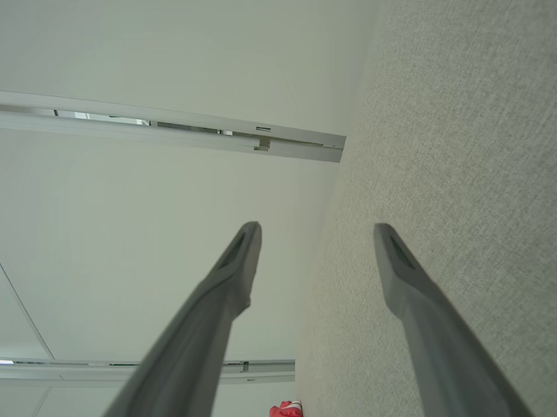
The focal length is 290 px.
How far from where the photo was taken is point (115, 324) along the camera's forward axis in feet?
2.898

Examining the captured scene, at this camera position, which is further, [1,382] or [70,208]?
[1,382]

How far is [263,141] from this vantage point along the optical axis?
0.703 meters

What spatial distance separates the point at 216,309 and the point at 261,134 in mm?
650

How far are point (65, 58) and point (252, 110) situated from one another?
362mm

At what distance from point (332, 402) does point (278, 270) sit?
22.78 inches

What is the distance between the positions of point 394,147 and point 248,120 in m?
0.486

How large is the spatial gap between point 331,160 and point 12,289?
0.907m

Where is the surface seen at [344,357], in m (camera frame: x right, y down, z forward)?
(0.077, 0.173, 0.328)

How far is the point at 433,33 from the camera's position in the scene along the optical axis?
19.9cm

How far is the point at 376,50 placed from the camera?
317mm

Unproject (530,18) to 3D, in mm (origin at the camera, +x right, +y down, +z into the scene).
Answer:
(120, -91, 121)

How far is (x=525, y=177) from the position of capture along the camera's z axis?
0.120 m

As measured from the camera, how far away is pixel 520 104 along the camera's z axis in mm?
125

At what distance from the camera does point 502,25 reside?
13.6cm

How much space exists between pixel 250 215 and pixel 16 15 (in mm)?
601

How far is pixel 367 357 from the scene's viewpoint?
0.874 feet

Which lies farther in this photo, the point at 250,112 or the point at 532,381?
the point at 250,112

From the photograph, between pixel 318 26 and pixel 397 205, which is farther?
pixel 318 26

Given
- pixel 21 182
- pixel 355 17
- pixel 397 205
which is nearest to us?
pixel 397 205

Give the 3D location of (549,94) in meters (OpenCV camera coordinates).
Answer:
(0.118, -0.050, 0.111)

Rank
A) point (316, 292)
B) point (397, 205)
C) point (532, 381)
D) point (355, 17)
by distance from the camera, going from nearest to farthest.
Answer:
1. point (532, 381)
2. point (397, 205)
3. point (316, 292)
4. point (355, 17)

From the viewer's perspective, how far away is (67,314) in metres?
0.845
